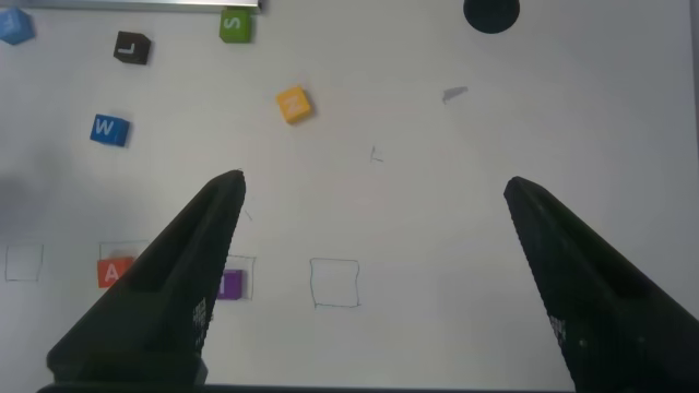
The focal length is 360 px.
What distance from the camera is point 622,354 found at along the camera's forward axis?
7.1 centimetres

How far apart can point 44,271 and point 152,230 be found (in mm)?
130

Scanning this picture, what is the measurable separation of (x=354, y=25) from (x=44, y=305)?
45.5cm

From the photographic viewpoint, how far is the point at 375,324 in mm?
358

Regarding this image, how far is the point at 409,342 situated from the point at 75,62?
1.586 feet

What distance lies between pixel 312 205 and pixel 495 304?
8.23 inches

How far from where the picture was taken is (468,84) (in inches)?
14.70

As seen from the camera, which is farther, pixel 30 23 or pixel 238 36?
pixel 30 23

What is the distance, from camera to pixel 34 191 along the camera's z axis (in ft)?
1.29

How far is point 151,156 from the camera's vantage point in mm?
389

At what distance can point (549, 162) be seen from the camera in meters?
0.36

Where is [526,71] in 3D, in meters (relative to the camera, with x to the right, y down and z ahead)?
(0.190, -0.136, 0.371)

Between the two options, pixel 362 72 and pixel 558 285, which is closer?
pixel 558 285

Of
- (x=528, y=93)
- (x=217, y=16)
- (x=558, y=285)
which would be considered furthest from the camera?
(x=217, y=16)

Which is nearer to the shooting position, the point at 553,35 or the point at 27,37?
the point at 553,35

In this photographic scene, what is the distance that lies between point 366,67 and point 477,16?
0.429ft

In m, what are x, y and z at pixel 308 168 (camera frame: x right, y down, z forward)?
(-0.040, -0.034, 0.376)

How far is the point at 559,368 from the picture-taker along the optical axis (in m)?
0.34

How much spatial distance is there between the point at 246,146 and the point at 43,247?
0.25 meters

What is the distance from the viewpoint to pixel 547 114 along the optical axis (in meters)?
0.36

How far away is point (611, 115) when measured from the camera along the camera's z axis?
14.22 inches

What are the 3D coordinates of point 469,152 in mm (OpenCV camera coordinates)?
(127, -50, 367)

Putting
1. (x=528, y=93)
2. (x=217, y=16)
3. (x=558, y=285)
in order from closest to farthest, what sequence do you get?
(x=558, y=285) → (x=528, y=93) → (x=217, y=16)
